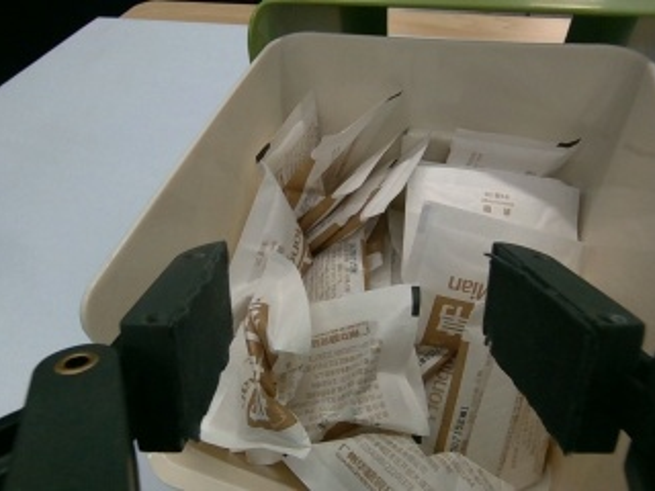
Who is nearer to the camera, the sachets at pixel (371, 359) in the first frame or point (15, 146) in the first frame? the sachets at pixel (371, 359) in the first frame
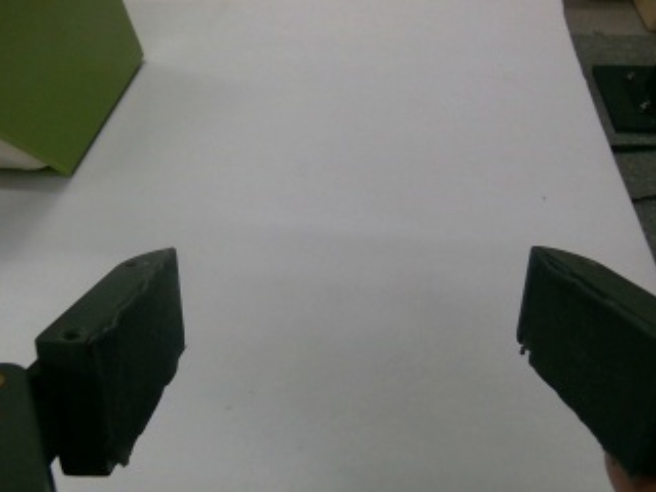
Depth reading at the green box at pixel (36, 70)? 21.2 centimeters
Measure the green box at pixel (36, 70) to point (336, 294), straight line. 18.3 centimeters
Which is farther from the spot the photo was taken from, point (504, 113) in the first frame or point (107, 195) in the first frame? point (107, 195) in the first frame
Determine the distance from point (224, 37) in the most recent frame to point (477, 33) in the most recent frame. 18.0 centimeters
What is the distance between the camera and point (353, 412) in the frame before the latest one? 13.2 centimeters
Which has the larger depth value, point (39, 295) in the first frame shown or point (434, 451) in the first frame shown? point (39, 295) in the first frame shown
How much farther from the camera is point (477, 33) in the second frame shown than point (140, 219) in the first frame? 18.9 centimeters
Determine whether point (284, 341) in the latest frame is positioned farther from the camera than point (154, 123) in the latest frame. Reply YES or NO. NO
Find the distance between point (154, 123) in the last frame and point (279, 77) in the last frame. 8.6 centimeters
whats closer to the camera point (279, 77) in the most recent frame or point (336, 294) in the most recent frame point (336, 294) in the most recent frame
